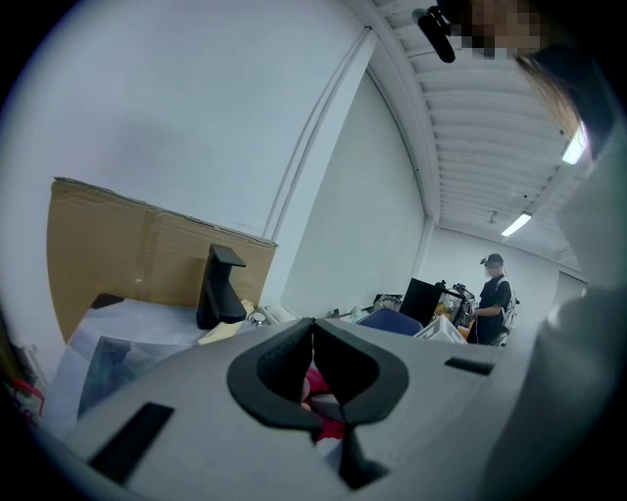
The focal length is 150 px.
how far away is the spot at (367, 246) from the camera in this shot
Looking through the camera, the spot at (367, 246) is about 1292 mm away.

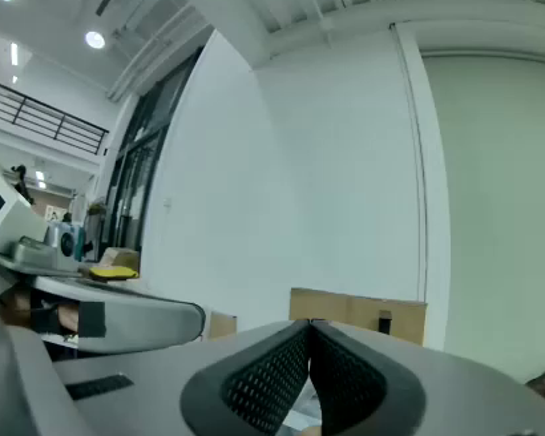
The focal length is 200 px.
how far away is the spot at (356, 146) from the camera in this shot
Looking through the camera, the spot at (356, 146) is about 923 mm away.

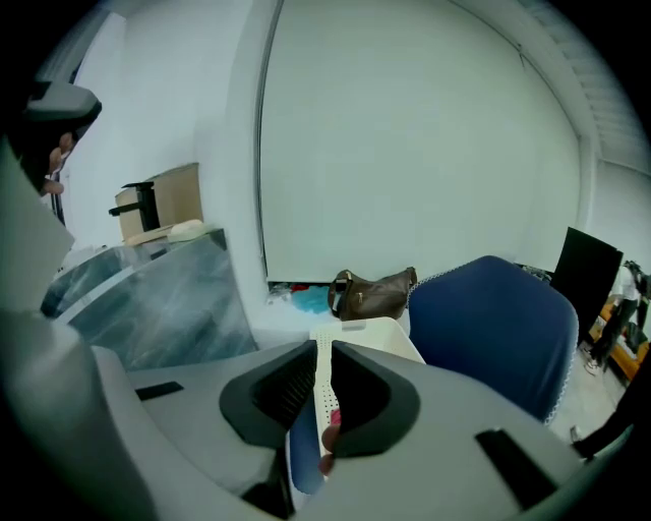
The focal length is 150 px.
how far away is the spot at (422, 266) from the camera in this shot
Looking through the camera, the spot at (422, 266) is about 704 mm away.

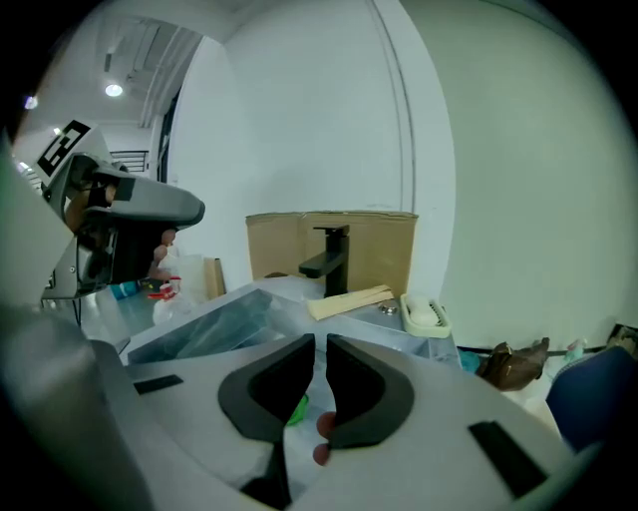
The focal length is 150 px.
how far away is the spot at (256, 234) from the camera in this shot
Looking through the camera, the spot at (256, 234) is about 578 mm away.

